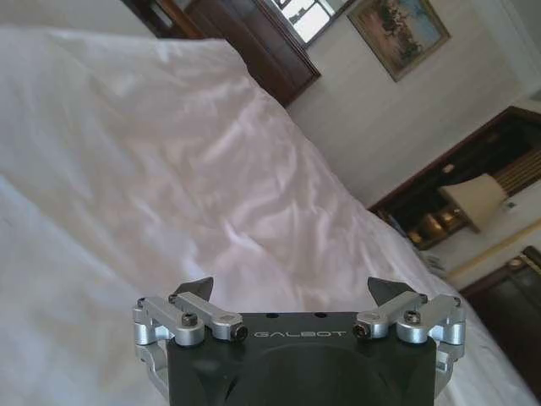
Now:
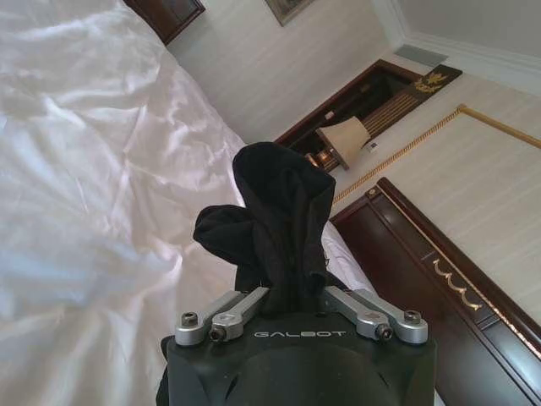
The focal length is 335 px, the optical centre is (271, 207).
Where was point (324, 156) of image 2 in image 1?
[448, 217]
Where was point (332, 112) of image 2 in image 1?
[452, 165]
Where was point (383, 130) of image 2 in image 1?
[523, 187]
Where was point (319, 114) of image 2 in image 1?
[436, 168]
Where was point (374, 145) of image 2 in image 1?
[511, 204]
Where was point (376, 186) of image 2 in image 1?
[520, 256]
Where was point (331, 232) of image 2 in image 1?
[467, 311]
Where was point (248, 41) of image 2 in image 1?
[361, 99]
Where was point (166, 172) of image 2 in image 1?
[322, 281]
